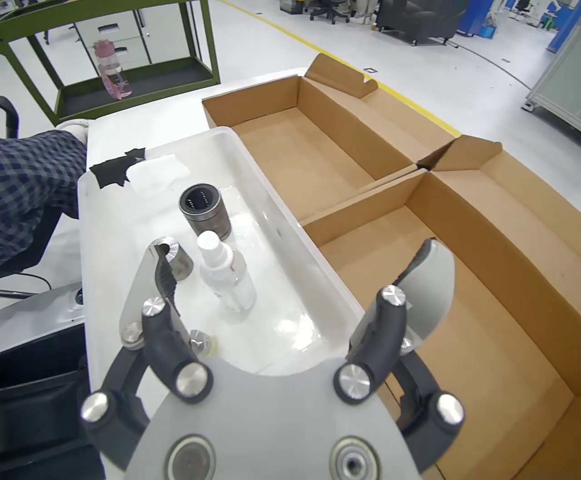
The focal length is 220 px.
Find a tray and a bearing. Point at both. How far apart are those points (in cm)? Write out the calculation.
Tray: pixel (244, 162), depth ≈ 27.3 cm
Bearing: pixel (203, 212), depth ≈ 25.0 cm
Offset across the image ≈ 7.8 cm
Depth offset = 27.3 - 25.0 = 2.3 cm
Total distance = sqrt(offset across the image^2 + depth offset^2) = sqrt(7.8^2 + 2.3^2) = 8.1 cm
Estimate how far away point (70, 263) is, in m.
0.898
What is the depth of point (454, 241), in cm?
28.1
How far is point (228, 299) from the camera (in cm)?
21.3
